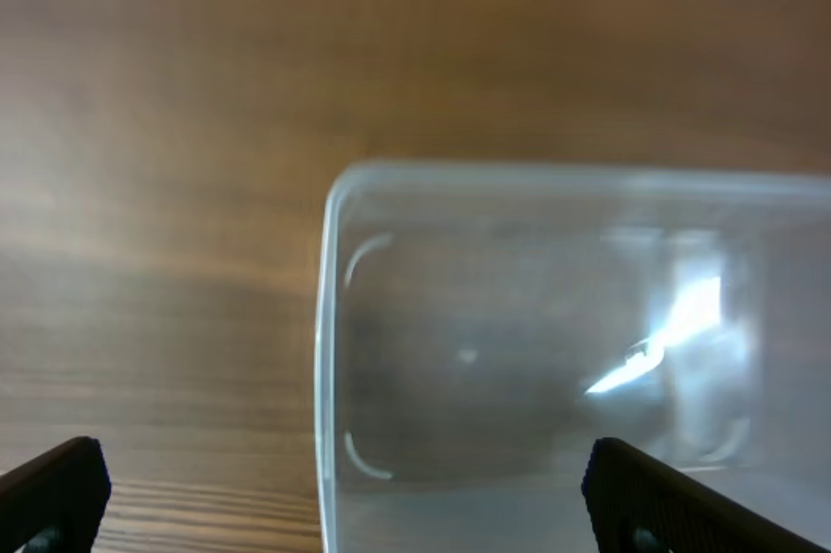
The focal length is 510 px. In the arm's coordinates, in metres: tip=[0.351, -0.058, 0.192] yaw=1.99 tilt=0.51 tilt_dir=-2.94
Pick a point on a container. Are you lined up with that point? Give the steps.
Container: at (566, 305)
Going straight down, the gripper lands at: (306, 352)
Error right in the picture ≈ 0.163 m
Error up in the picture ≈ 0.029 m
Picture right, in the arm's axes = (cos(yaw), sin(yaw)) = (cos(1.99), sin(1.99)) = (-0.407, 0.913)
Picture up, in the arm's axes = (-sin(yaw), cos(yaw)) = (-0.913, -0.407)
Move = error right × picture right + error up × picture up = 0.163 × (-0.407, 0.913) + 0.029 × (-0.913, -0.407) = (-0.093, 0.137) m
Goal = tip + move = (0.351, -0.058) + (-0.093, 0.137) = (0.258, 0.079) m
Distance to move = √((-0.093)² + 0.137²) = 0.166 m
Lined up (within 0.02 m)? 0.166 ≥ 0.02, so no
